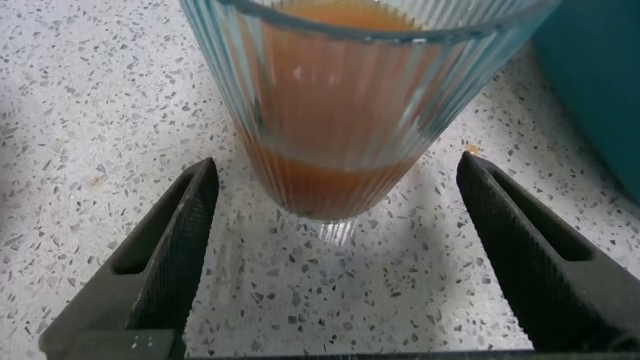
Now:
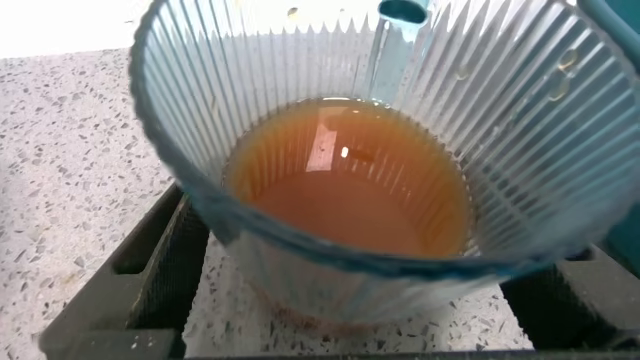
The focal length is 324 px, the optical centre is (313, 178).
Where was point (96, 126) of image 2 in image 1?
[96, 48]
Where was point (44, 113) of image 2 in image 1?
[42, 37]
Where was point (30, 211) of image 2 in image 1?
[48, 127]
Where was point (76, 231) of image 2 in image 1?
[93, 143]
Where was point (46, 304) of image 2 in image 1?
[77, 203]
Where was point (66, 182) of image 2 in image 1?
[76, 101]
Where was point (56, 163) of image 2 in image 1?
[63, 84]
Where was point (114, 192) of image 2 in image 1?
[122, 108]
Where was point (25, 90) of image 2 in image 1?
[18, 15]
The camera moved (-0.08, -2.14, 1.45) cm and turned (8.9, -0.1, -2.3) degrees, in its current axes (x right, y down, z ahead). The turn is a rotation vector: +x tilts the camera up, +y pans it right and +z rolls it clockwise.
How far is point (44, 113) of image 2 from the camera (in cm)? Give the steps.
In image 1: (42, 37)
Lens distortion: small
Corrected for the turn = (42, 37) rotated by (-8.9, 0.1, 2.3) degrees = (62, 84)
Parallax in y = 84 - 113 = -29 px
Pixels from centre = 84 - 178 = -94 px
Depth = (focal length * move down - pixels from centre * move ahead) / parallax = (324 * (-2.14) - (-94) * 1.45) / (-29) = (-693.36 - (-136.3)) / (-29) = -557.06 / (-29) = 19.2 cm
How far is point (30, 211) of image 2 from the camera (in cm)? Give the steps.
In image 1: (48, 127)
Lens distortion: small
Corrected for the turn = (48, 127) rotated by (-8.9, 0.1, 2.3) degrees = (54, 167)
Parallax in y = 167 - 211 = -44 px
Pixels from centre = 167 - 178 = -11 px
Depth = (focal length * move down - pixels from centre * move ahead) / parallax = (324 * (-2.14) - (-11) * 1.45) / (-44) = (-693.36 - (-15.95)) / (-44) = -677.41 / (-44) = 15.4 cm
